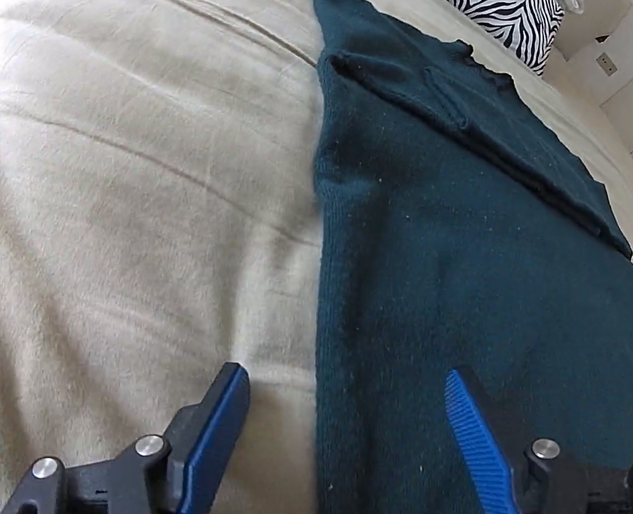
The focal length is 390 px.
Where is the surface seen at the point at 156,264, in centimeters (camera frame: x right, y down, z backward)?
(-5.6, 0.2, -12.7)

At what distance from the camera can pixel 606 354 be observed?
270 millimetres

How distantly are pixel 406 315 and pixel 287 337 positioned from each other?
0.210 feet

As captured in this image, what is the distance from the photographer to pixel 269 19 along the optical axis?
244 millimetres

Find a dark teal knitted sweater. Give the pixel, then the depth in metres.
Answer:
(444, 274), 0.204 metres

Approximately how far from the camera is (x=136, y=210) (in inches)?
5.22

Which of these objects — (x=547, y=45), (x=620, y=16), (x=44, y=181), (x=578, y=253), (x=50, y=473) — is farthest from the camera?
(x=620, y=16)

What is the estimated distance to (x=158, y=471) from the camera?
0.068 metres

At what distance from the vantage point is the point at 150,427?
102 millimetres

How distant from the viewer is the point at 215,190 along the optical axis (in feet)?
0.505

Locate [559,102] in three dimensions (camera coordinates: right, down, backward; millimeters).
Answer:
(552, -364, -716)

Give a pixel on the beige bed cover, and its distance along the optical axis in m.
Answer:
[59, 147], 0.126 m

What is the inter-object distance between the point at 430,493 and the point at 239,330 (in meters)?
0.102

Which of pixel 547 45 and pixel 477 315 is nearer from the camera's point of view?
pixel 477 315

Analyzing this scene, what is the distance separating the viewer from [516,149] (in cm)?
35.1

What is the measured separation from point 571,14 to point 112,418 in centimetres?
240.1

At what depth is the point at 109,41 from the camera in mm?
163

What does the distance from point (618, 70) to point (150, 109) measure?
9.279ft

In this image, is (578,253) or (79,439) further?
(578,253)
